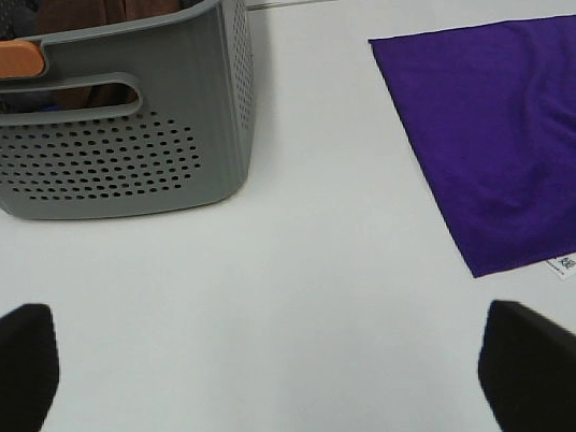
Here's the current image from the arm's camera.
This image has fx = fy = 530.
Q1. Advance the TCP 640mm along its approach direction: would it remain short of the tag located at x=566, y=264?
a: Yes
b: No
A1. b

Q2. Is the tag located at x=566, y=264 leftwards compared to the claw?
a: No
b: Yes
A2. a

